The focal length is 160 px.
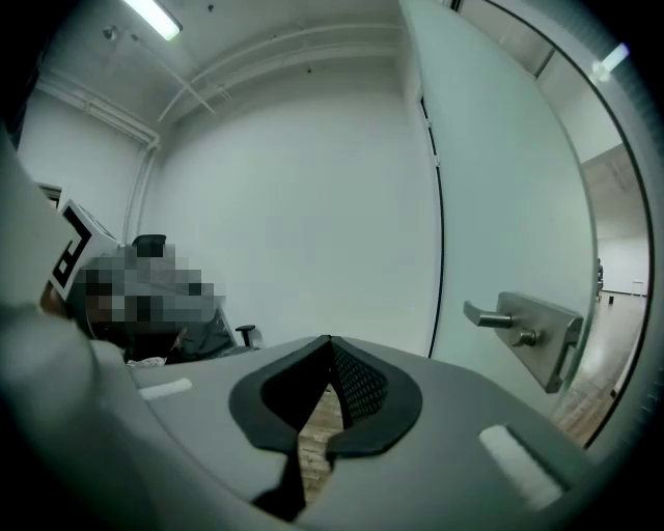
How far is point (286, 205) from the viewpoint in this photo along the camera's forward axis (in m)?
1.079

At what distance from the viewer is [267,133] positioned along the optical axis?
113.4 cm

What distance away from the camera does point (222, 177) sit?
1.213 m

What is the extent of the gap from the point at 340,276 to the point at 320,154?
3.004ft

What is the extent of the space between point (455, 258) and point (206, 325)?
68.05 inches

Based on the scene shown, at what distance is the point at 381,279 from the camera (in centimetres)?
94.7

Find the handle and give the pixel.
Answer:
(493,319)

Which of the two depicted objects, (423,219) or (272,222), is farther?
(272,222)

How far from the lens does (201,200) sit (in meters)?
1.259

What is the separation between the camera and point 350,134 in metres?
1.002

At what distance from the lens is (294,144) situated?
1.080m

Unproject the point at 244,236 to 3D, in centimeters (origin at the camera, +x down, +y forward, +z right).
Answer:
(-19.8, 114.9, -70.7)

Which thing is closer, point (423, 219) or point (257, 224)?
point (423, 219)

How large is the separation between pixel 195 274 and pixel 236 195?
88.2 cm

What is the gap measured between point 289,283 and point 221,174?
1275 millimetres

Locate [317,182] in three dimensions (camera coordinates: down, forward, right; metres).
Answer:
(-0.565, 1.038, -0.105)

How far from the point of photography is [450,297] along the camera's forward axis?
67.6cm
